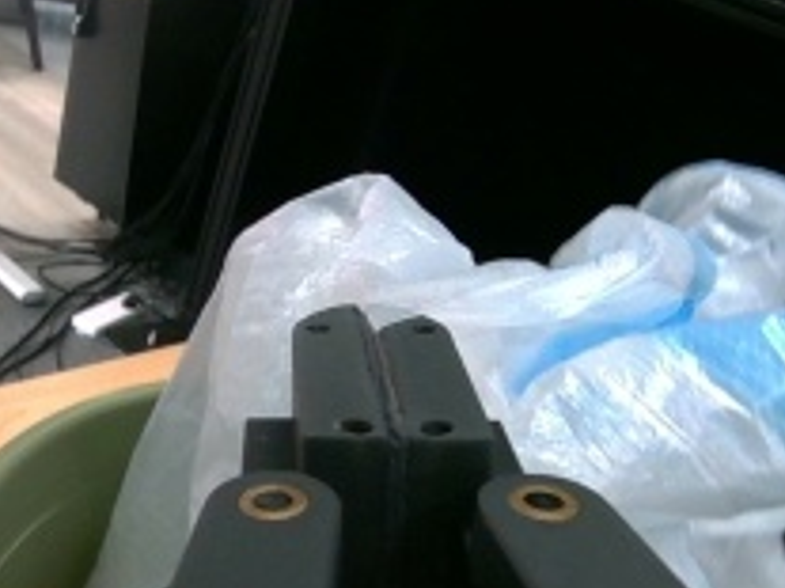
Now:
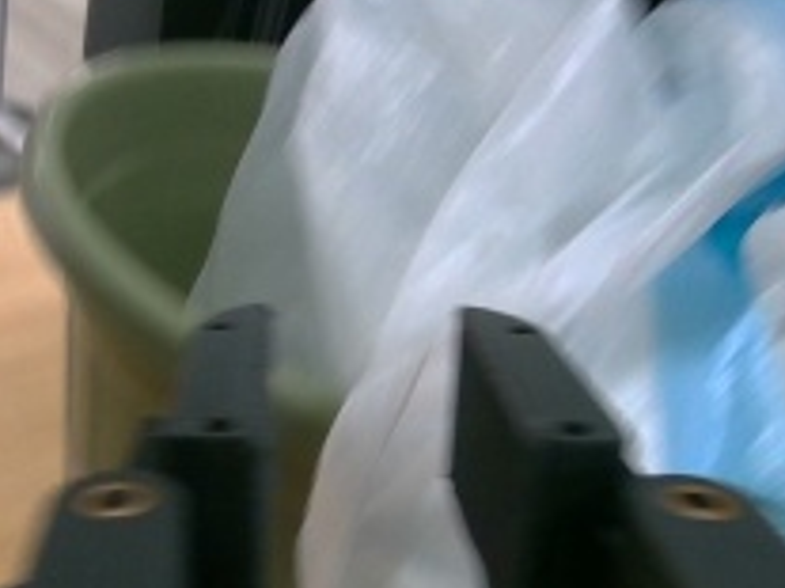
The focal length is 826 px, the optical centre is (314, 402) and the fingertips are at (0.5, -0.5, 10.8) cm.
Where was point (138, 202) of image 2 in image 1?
[46, 539]
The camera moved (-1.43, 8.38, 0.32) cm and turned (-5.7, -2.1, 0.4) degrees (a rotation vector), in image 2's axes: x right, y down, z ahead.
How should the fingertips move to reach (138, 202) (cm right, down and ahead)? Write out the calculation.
In image 1: (46, 539)
Lens distortion: small
Corrected for the turn = (46, 539) rotated by (5.7, 2.1, -0.4) degrees = (83, 456)
Parallax in y = 456 − 202 = 254 px
Pixels from centre = 456 − 402 = 54 px
Depth = (focal length × move down − pixels from centre × move ahead) / parallax = (826 × 8.38 − 54 × 0.32) / 254 = (6921.88 − 17.28) / 254 = 6904.6 / 254 = 27.2 cm
Right of the camera = (x − centre x) × depth / focal length = (138 − 314) × 27.2 / 826 = -5.8 cm
Down from the camera = (y − centre y) × depth / focal length = (202 − 402) × 27.2 / 826 = -6.6 cm
Offset = (right, down, depth) − fingertips = (-5.8, -6.6, 27.2) − (0.5, -0.5, 10.8) = (-6.3, -6.1, 16.4) cm
Between the fingers? no
